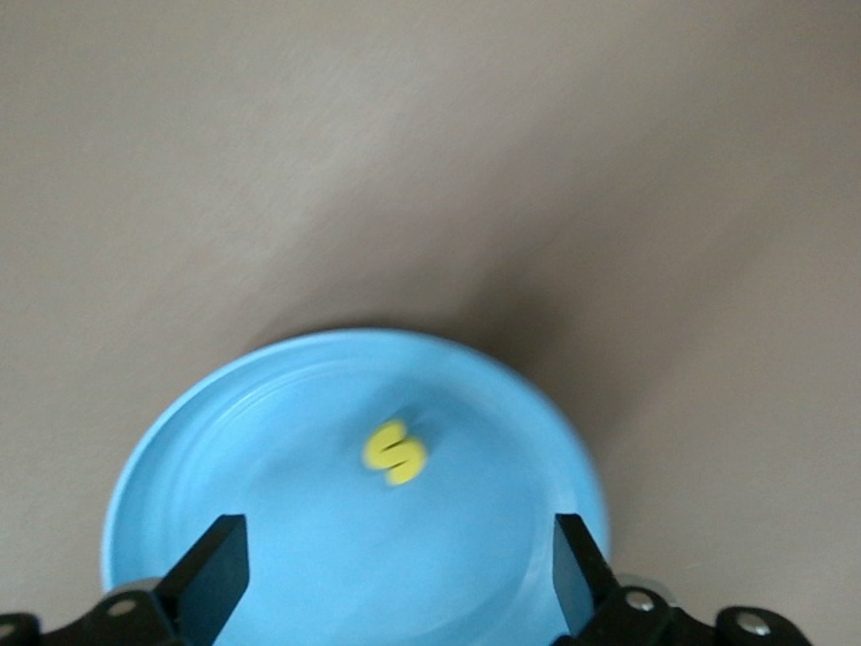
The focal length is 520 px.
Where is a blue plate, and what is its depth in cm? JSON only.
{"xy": [435, 559], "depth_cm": 22.6}
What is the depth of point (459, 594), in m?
0.230
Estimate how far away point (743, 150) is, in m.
0.212
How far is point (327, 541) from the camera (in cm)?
22.1
